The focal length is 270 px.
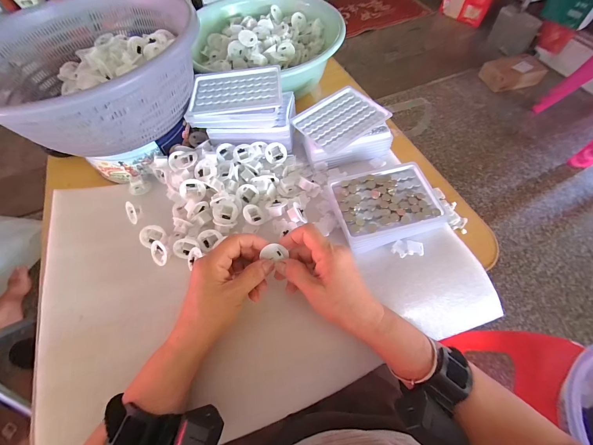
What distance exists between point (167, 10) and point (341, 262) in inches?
16.95

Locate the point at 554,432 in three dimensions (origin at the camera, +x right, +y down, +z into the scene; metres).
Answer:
(0.240, 0.196, 0.248)

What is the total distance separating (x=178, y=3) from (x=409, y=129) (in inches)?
54.28

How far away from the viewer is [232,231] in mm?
371

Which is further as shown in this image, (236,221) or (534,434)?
(236,221)

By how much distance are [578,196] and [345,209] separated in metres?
1.622

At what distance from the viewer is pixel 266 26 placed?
1.660 ft

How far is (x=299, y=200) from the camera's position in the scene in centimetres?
38.4

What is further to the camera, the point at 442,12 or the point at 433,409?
the point at 442,12

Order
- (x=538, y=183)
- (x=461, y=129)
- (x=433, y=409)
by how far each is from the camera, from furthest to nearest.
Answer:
(x=461, y=129)
(x=538, y=183)
(x=433, y=409)

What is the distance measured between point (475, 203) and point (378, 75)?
940 mm

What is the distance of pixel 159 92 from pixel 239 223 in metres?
0.187

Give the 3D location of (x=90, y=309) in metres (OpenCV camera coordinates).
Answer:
(-0.246, 0.103, 0.317)

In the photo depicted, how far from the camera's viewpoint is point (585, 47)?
5.429ft

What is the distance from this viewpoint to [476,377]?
0.264 metres

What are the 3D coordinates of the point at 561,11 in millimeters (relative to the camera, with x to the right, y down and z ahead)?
(1631, -1296, 1635)

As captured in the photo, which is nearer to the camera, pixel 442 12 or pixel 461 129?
pixel 461 129

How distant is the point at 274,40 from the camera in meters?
0.481

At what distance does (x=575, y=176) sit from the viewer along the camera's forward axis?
52.69 inches

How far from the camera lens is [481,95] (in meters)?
1.606

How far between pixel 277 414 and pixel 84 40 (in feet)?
1.989

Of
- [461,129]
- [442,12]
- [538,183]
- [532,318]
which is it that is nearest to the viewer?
[532,318]

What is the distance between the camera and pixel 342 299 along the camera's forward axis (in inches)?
10.27
